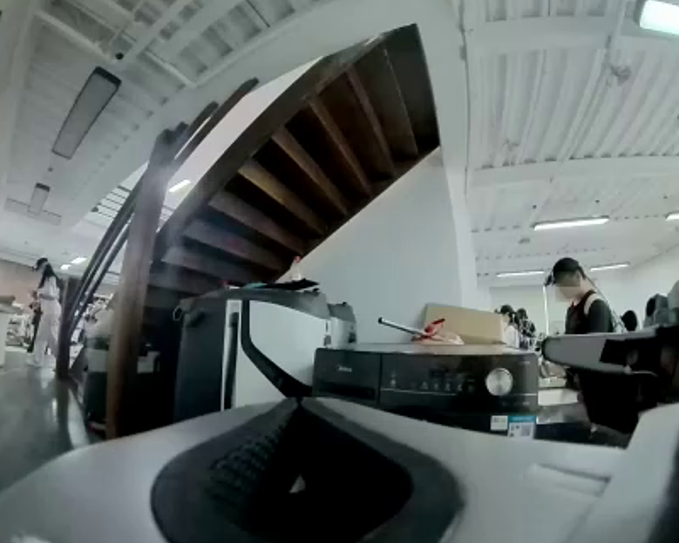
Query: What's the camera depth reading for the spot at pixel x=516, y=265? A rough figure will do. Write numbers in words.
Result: four hundred ninety-one centimetres
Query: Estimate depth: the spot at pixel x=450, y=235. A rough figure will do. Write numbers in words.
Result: two hundred nineteen centimetres
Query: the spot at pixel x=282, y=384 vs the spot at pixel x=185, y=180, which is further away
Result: the spot at pixel x=185, y=180
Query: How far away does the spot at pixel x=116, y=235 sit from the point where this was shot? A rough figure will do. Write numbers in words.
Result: one hundred seventy-nine centimetres
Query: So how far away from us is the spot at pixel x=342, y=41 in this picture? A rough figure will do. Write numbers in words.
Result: one hundred seventeen centimetres
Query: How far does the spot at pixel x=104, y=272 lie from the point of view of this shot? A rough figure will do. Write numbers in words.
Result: one hundred eighty centimetres
